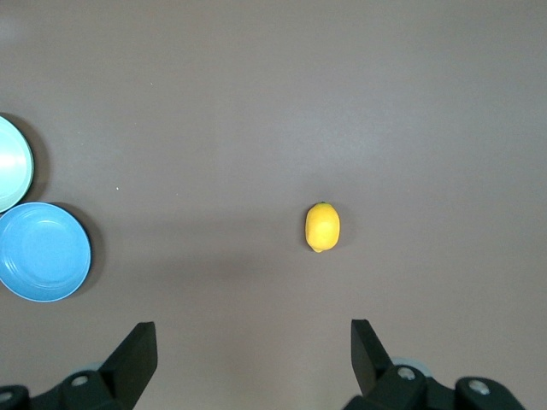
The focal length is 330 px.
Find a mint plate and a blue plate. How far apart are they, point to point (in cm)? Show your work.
Mint plate: at (10, 163), depth ≈ 63.0 cm
Blue plate: at (41, 253), depth ≈ 65.2 cm
Gap across the image ≈ 18.1 cm
Depth gap = 65.2 − 63.0 = 2.2 cm
Distance = √(gap across the image² + depth gap²) = √(18.1² + 2.2²) = 18.2 cm
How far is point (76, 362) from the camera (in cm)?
68.7
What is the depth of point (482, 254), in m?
0.634
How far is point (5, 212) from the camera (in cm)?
65.4
